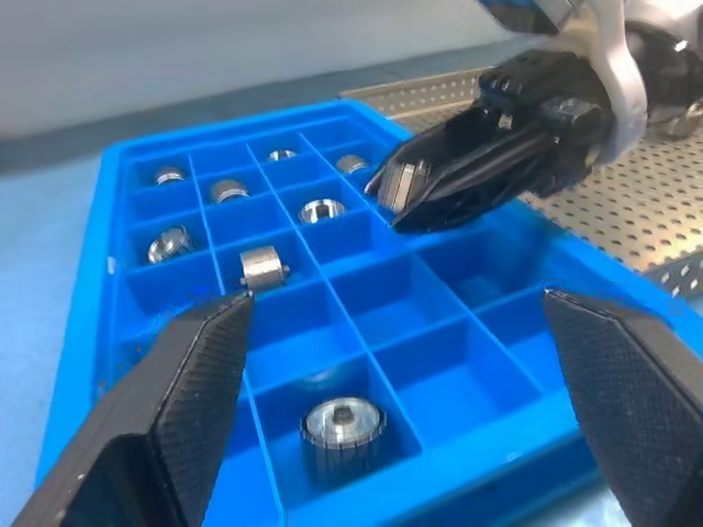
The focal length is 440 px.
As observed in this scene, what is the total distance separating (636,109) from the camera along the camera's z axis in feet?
0.605

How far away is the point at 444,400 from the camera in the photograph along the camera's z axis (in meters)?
0.206

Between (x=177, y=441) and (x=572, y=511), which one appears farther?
(x=572, y=511)

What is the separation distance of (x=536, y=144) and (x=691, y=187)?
0.941 ft

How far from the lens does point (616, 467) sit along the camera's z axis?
0.076 metres

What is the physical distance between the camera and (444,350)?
0.216 meters

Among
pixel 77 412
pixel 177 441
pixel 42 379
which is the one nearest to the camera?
pixel 177 441

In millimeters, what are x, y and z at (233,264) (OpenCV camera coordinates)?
(-75, -2, 270)

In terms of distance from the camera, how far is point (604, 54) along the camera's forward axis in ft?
0.588

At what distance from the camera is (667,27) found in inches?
7.38

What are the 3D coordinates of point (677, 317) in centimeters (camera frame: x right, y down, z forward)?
(13.3, 2.1, 17.4)

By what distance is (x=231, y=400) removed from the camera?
0.292 ft

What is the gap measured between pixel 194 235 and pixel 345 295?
5.15 inches

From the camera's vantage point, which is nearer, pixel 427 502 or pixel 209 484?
pixel 209 484

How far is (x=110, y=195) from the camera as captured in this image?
0.975 ft

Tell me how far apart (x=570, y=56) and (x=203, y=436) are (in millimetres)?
206

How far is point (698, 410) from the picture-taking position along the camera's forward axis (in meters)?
0.060

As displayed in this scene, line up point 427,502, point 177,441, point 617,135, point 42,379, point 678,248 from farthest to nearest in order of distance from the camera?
point 678,248 > point 42,379 > point 617,135 > point 427,502 > point 177,441

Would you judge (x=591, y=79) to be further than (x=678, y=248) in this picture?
No

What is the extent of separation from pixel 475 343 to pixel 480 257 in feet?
0.256

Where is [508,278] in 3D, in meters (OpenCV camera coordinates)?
(0.093, 0.007, 0.256)

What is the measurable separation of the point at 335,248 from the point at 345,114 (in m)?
0.193

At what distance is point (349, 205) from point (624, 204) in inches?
8.99
